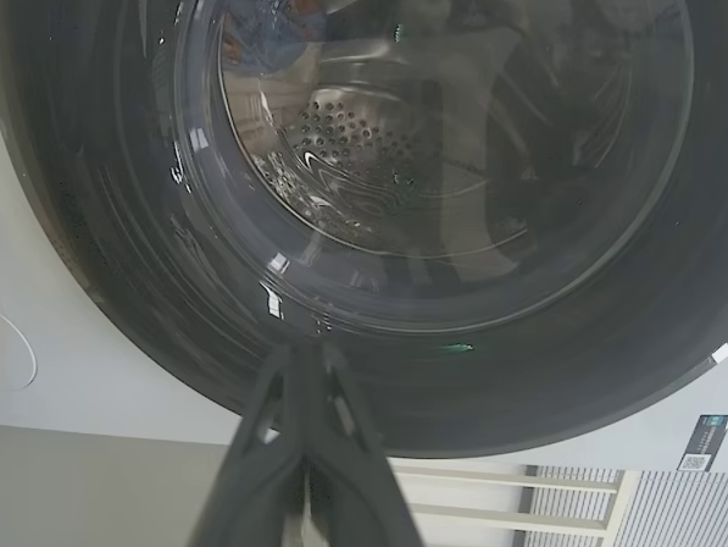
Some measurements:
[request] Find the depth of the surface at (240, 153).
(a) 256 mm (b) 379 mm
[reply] b
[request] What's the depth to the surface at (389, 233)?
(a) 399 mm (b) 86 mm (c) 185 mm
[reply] a
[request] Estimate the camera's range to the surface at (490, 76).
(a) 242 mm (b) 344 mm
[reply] b
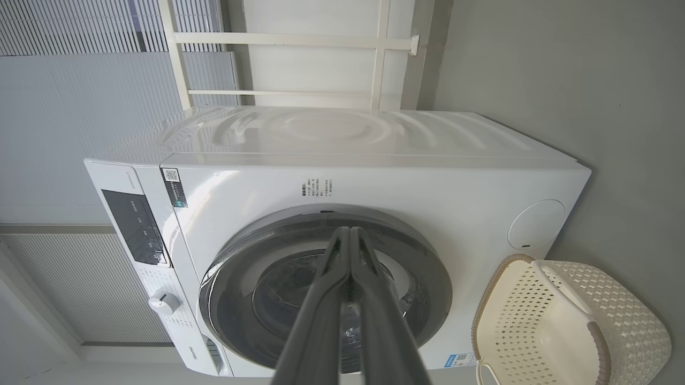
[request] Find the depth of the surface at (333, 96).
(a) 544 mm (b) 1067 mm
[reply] b
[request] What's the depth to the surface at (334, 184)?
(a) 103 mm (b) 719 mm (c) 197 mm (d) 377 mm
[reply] d
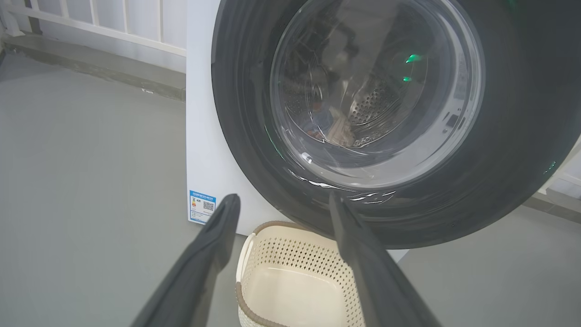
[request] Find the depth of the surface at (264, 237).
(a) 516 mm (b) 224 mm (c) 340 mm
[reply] a
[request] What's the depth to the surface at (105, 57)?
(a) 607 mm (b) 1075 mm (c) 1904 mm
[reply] b
